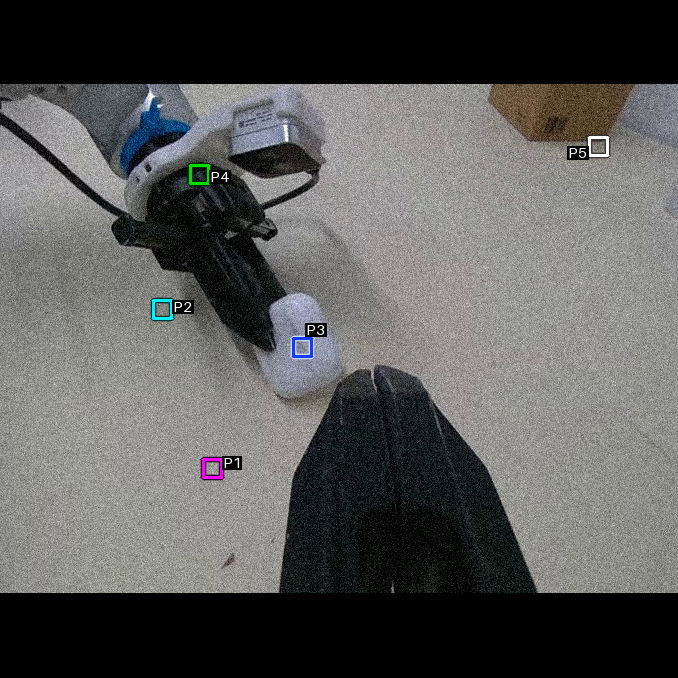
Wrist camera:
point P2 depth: 0.257m
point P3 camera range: 0.220m
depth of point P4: 0.210m
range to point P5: 0.522m
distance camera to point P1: 0.194m
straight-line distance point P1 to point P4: 0.146m
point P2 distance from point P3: 0.101m
